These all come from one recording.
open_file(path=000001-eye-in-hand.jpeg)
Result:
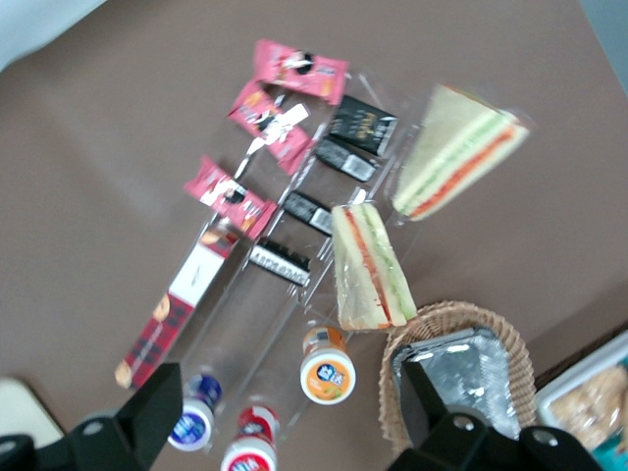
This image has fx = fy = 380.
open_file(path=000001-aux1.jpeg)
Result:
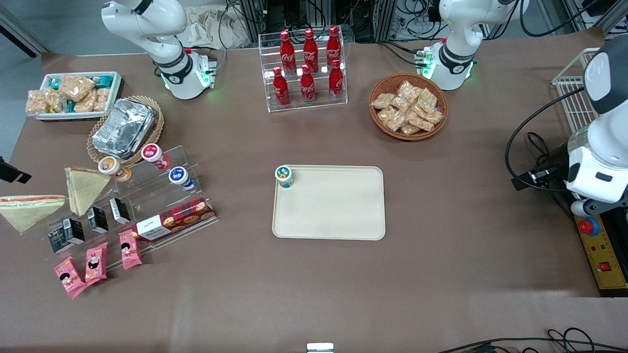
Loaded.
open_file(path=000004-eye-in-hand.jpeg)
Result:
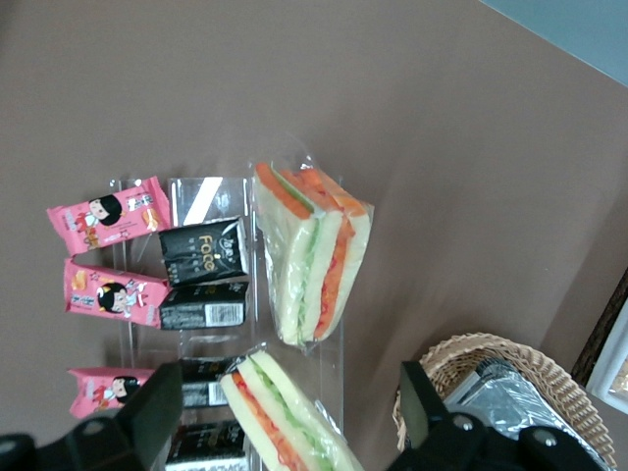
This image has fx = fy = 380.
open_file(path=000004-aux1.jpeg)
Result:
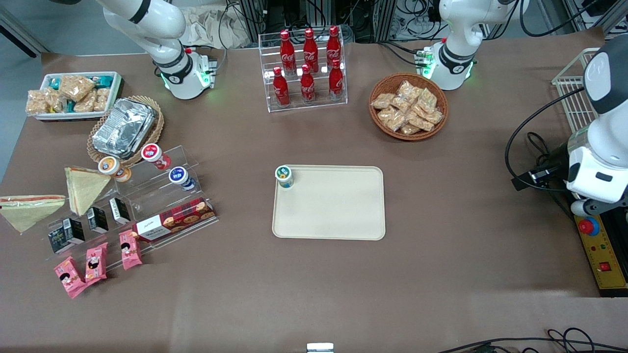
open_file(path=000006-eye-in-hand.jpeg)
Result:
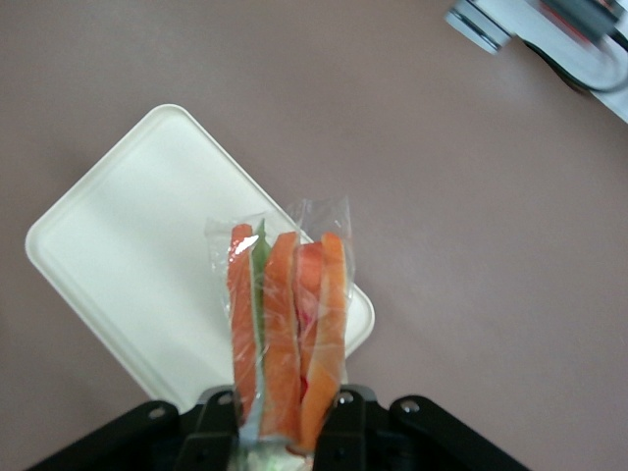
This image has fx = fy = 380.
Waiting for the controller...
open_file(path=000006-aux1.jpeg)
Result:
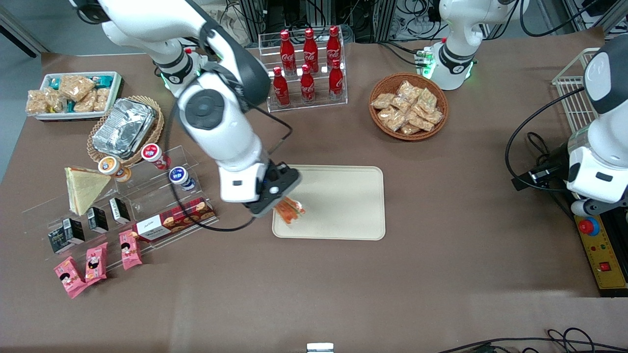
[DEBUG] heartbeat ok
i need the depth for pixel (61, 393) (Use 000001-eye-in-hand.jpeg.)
Pixel (61, 393) is at a depth of 61.3cm.
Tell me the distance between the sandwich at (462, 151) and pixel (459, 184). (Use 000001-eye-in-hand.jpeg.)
Straight-line distance, the sandwich at (462, 151) to pixel (459, 184): 4.2cm.
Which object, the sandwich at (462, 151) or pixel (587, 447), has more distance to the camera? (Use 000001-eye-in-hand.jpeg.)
Given the sandwich at (462, 151) and pixel (587, 447), the farther one from the lens is pixel (587, 447).
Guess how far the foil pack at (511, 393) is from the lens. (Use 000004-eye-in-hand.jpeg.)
Relative to the camera, the foil pack at (511, 393) sits at a depth of 42.4cm.
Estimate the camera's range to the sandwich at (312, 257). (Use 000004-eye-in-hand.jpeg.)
Along the camera's viewing axis, the sandwich at (312, 257) is 22.8cm out.
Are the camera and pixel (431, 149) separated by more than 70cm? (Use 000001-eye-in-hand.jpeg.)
no
